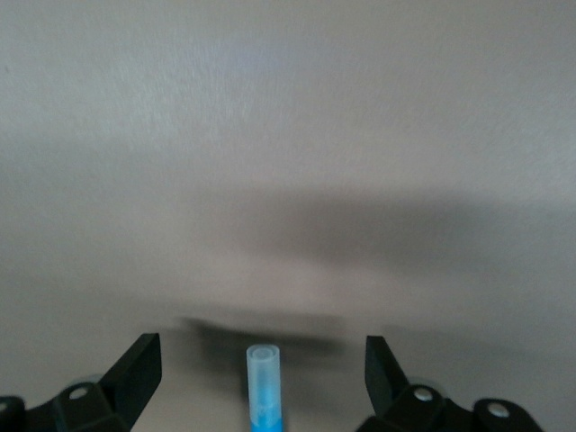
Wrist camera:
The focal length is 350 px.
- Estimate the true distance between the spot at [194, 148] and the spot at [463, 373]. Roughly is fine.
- about 16cm
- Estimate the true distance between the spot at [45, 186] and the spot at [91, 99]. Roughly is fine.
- about 5cm
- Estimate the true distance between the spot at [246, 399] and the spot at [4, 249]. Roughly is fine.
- about 14cm
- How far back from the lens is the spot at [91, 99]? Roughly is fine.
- about 16cm
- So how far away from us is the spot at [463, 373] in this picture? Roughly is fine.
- about 16cm
